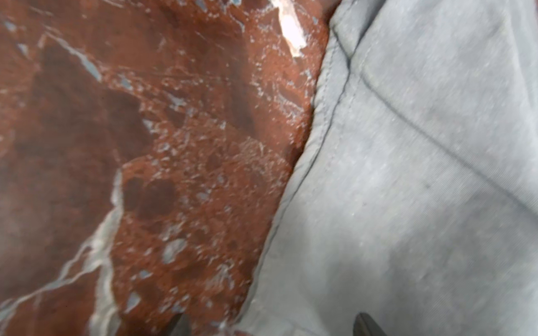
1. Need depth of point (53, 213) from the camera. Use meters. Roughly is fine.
Roughly 0.08 meters.
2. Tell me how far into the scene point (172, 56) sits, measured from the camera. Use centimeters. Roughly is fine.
Roughly 10 centimeters.
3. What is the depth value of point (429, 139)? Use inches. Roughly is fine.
Roughly 5 inches.
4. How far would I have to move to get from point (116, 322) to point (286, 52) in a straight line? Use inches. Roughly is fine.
Roughly 4 inches.
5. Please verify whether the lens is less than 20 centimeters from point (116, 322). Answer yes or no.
Yes.
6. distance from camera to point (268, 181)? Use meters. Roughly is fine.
Roughly 0.12 meters.
